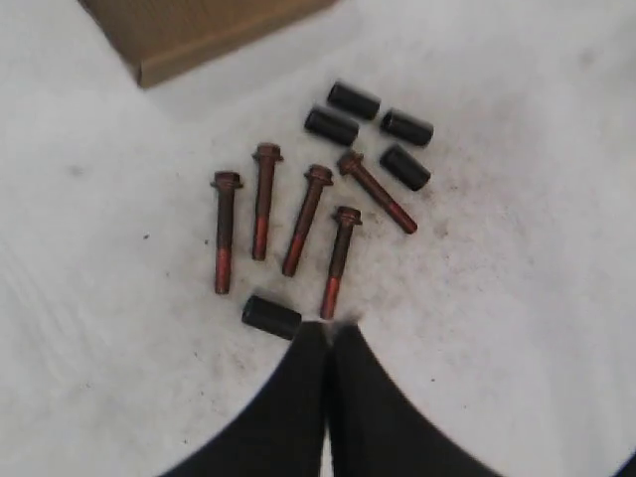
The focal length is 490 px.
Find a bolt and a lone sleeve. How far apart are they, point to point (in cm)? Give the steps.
Bolt: at (340, 260), depth ≈ 32.2 cm
Lone sleeve: at (270, 316), depth ≈ 29.9 cm
Gap across the image ≈ 5.4 cm
Depth gap = 32.2 - 29.9 = 2.3 cm
Distance = sqrt(gap across the image^2 + depth gap^2) = sqrt(5.4^2 + 2.3^2) = 5.9 cm
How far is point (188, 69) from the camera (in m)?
0.313
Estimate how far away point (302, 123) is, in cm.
33.4
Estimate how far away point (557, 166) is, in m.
0.401
